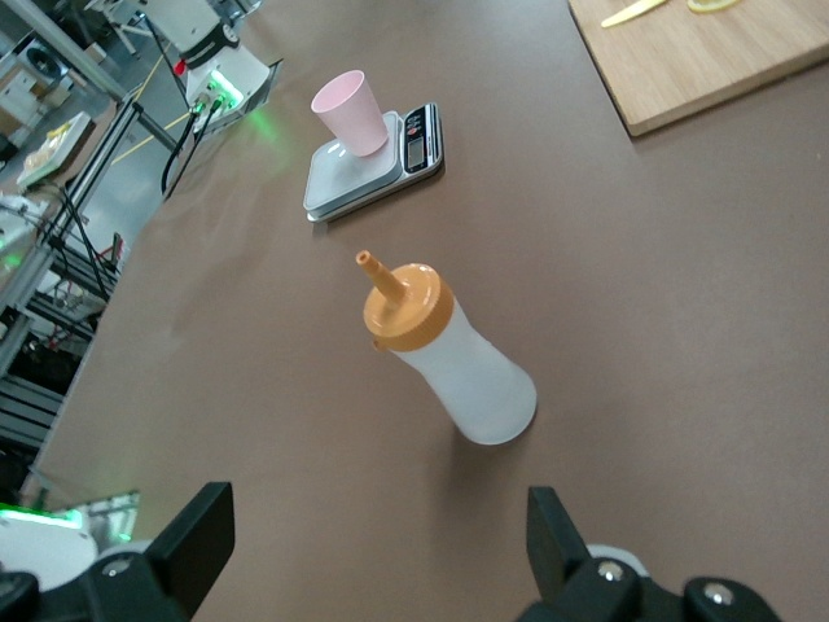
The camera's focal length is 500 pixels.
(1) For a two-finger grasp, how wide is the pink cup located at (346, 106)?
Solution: I'd put it at 0.065 metres.
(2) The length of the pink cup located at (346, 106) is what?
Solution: 0.100 metres or so.
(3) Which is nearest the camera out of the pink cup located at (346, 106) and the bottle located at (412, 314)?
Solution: That would be the bottle.
